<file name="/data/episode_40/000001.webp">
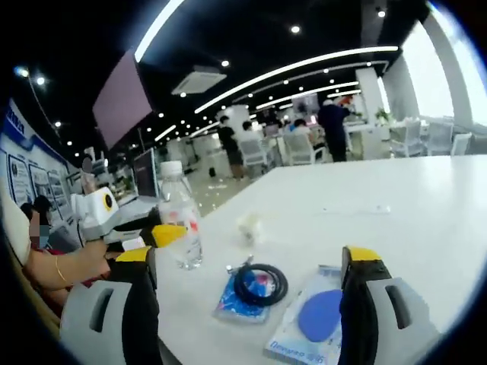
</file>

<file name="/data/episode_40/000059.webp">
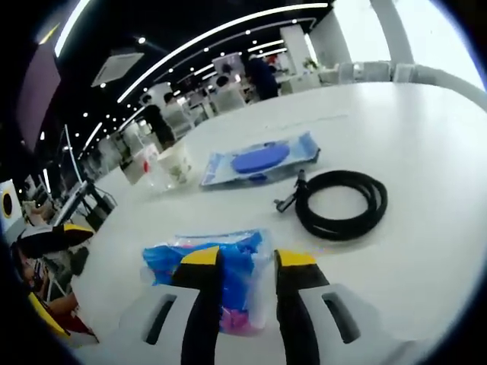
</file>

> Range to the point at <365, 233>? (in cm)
Somewhere near 11.5cm.
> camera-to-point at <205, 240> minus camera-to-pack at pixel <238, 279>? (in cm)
The gap is 6.7cm.
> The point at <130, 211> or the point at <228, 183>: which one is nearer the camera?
That's the point at <228, 183>.
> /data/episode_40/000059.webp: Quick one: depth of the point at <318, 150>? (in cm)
Roughly 21.0cm.
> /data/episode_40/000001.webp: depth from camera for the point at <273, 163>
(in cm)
It's 360.5cm away.
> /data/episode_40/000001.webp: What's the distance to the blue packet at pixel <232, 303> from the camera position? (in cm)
It's 23.7cm away.
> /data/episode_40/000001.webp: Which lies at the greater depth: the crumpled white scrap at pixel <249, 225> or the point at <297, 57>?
The point at <297, 57> is further.
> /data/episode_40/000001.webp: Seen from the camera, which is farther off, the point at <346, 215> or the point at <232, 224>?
The point at <232, 224> is the farther one.
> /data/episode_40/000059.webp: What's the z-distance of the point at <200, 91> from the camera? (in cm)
308.3cm, roughly.
